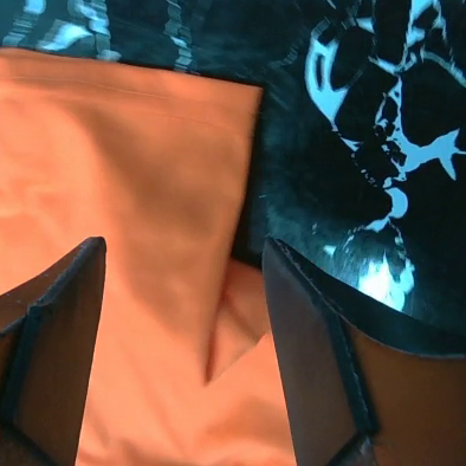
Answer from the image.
Report the depth value at the orange cloth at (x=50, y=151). In mm, please. 189 mm.
Which way is the orange cloth from the fingertips, left or right, and how far? In mm, please. Left by 54 mm.
